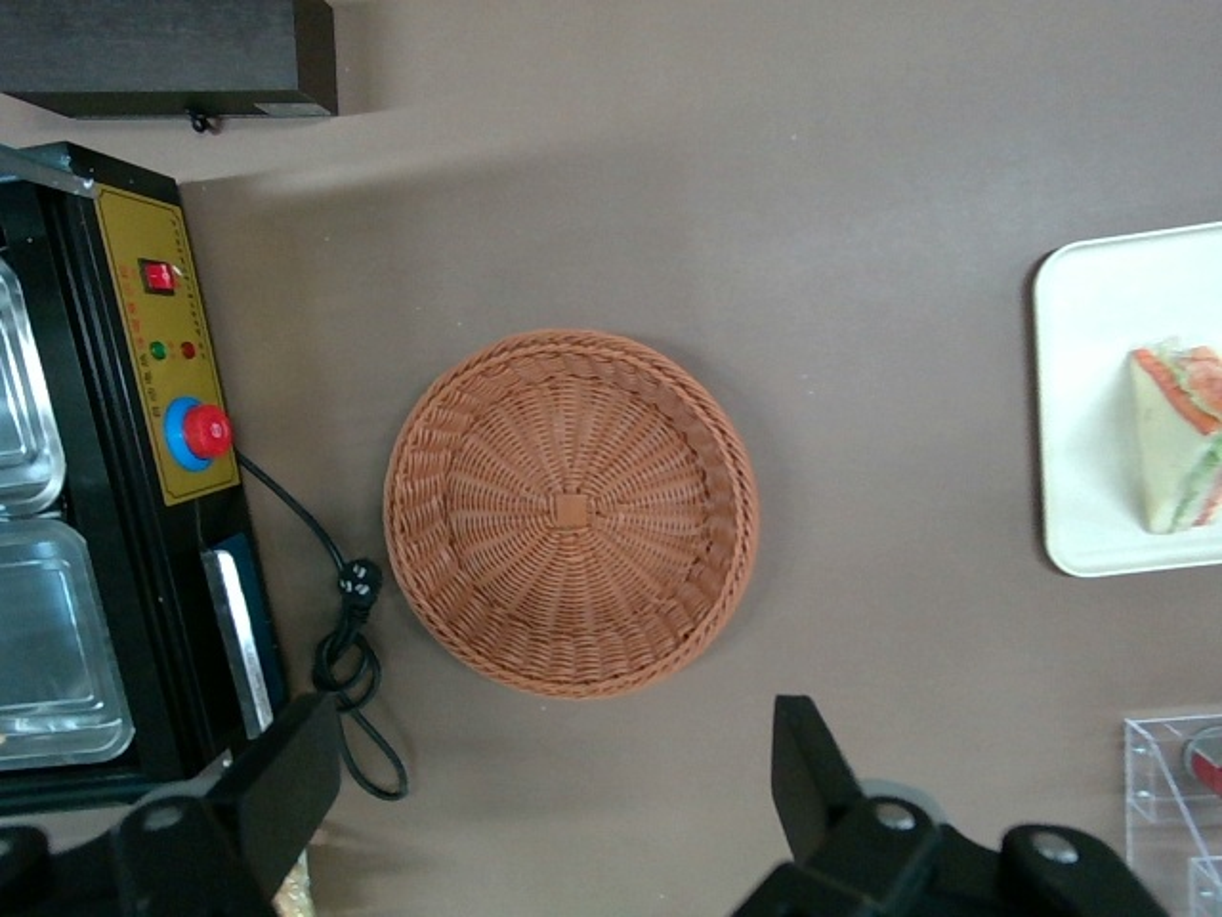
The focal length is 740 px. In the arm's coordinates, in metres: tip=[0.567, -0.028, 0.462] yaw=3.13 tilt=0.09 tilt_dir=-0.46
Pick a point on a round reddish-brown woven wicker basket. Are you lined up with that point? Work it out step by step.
Round reddish-brown woven wicker basket: at (575, 501)
Where the gripper would land: (644, 464)
Gap right in the picture ≈ -0.057 m
Gap up in the picture ≈ -0.030 m
Picture right, in the arm's axes = (cos(yaw), sin(yaw)) = (cos(3.13), sin(3.13)) = (-1.000, 0.012)
Picture up, in the arm's axes = (-sin(yaw), cos(yaw)) = (-0.012, -1.000)
Move = gap right * picture right + gap up * picture up = -0.057 * (-1.000, 0.012) + (-0.030) * (-0.012, -1.000) = (0.057, 0.029) m
Target = tip + move = (0.567, -0.028) + (0.057, 0.029) = (0.624, 0.001) m
Distance to move = sqrt(0.057^2 + 0.029^2) = 0.064 m
Lined up (within 0.02 m)? 0.064 >= 0.02, so no
